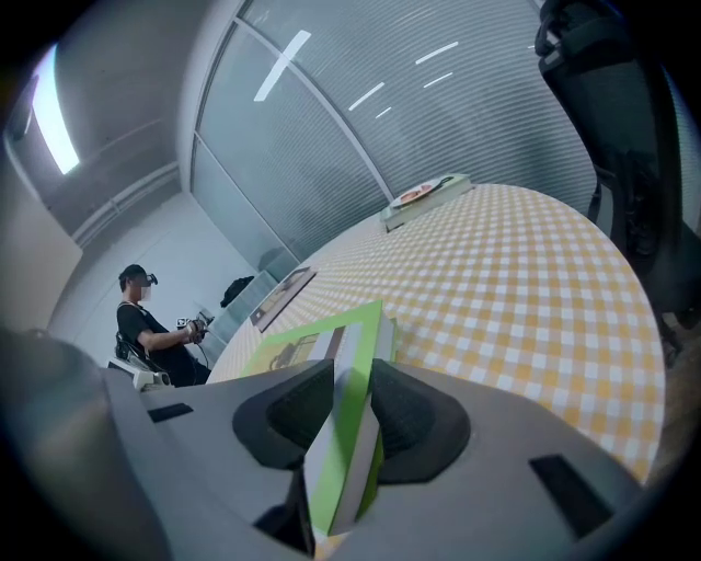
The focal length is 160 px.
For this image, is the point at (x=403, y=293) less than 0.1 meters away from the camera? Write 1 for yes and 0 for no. 0
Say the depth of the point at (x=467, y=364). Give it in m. 0.103
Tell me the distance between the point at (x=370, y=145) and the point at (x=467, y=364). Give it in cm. 90.7
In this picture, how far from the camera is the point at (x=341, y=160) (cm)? 77.5
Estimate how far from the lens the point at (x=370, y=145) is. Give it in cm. 66.5
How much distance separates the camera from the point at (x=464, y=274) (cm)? 16.8
